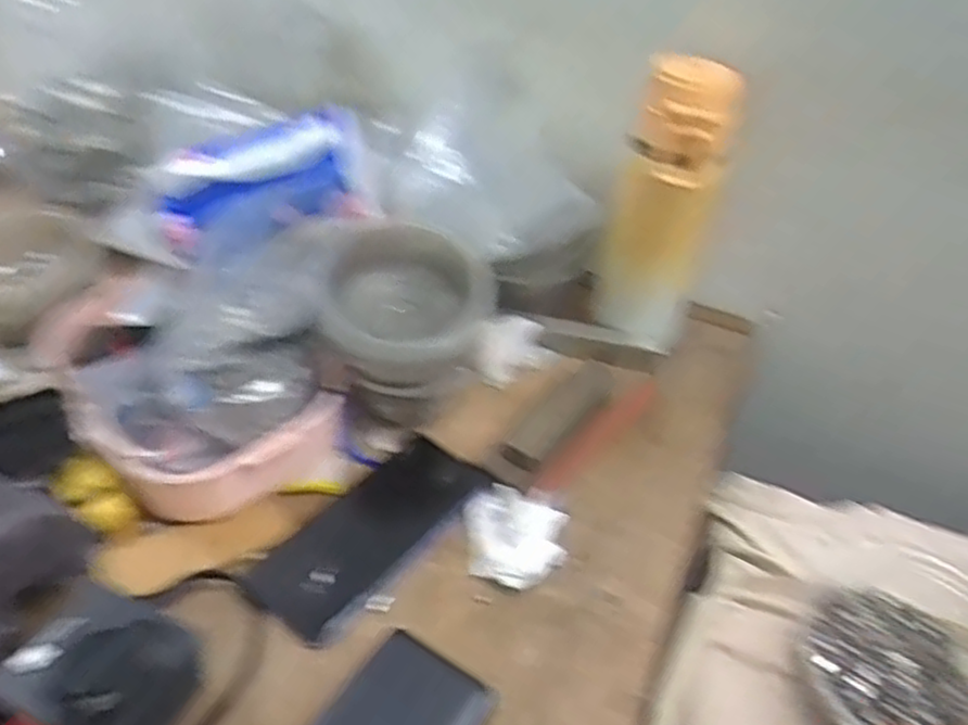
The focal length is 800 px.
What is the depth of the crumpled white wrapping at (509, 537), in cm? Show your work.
Edge pixels: (462, 520), (569, 520)
Actual size ≈ 7.0 cm
Size in the image = 569 - 462 = 107 px
Depth = focal length × actual size / size in the image = 800 × 7.0 / 107 = 52.3 cm
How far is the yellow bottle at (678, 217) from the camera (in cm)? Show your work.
Edge pixels: (704, 59), (627, 334)
Actual size ≈ 22.0 cm
Size in the image = √((704 - 627)² + (334 - 59)²) = 286 px
Depth = focal length × actual size / size in the image = 800 × 22.0 / 286 = 61.5 cm
